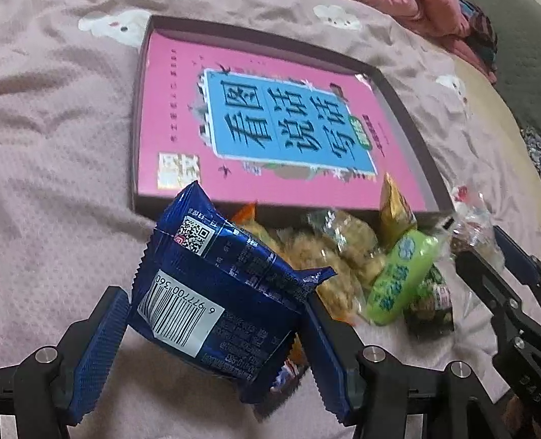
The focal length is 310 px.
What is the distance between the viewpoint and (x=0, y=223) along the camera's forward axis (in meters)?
0.132

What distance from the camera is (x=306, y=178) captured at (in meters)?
0.260

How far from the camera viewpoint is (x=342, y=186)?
0.902 feet

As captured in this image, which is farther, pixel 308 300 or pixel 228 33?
pixel 228 33

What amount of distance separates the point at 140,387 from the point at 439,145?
1.460ft

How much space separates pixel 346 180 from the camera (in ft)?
0.920

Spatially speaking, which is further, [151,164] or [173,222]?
[151,164]

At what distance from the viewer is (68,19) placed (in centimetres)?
23.6

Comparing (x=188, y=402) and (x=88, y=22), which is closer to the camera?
(x=188, y=402)

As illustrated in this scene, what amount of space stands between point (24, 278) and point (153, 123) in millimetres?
152

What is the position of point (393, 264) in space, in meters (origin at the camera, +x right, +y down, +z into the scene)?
(0.097, 0.034, 0.229)

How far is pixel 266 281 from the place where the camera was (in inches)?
4.17

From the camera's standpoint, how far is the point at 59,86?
203mm

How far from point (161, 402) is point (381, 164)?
294 millimetres

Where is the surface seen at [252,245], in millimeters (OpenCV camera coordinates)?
(-6, 9, 106)

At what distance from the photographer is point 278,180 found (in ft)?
0.812

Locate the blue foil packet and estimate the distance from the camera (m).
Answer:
(220, 295), 0.103 m

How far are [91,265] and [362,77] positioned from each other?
392 millimetres
